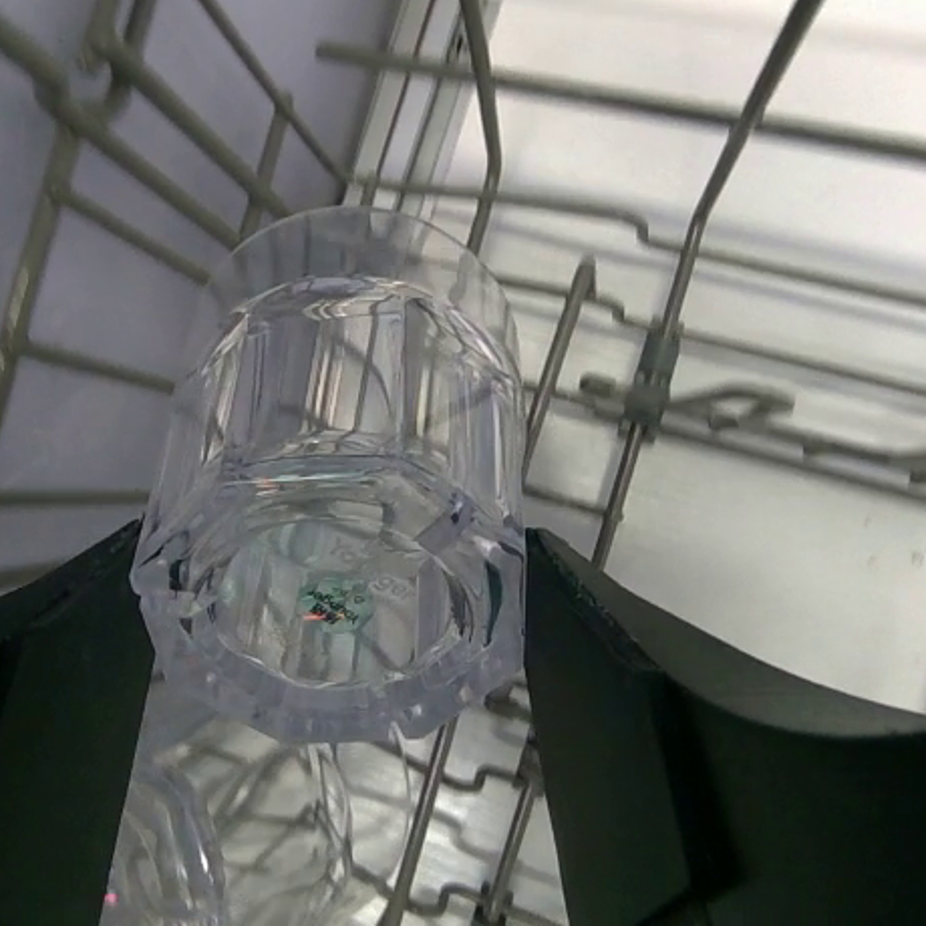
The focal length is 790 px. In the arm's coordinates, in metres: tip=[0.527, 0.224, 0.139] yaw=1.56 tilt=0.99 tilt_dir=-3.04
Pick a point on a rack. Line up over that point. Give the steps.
Rack: at (741, 417)
Spot straight below the gripper: (342, 541)
Offset right in the picture ≈ 0.105 m
Offset up in the picture ≈ 0.039 m
Picture right, in the arm's axes = (cos(yaw), sin(yaw)) = (cos(1.56), sin(1.56)) = (0.011, 1.000)
Picture up, in the arm's axes = (-sin(yaw), cos(yaw)) = (-1.000, 0.011)
Move = offset right · picture right + offset up · picture up = 0.105 · (0.011, 1.000) + 0.039 · (-1.000, 0.011) = (-0.038, 0.105) m
Target = tip + move = (0.527, 0.224) + (-0.038, 0.105) = (0.489, 0.329) m
Length of the move = √((-0.038)² + 0.105²) = 0.112 m
Lined up before moving (within 0.02 m)? 0.112 ≥ 0.02, so no
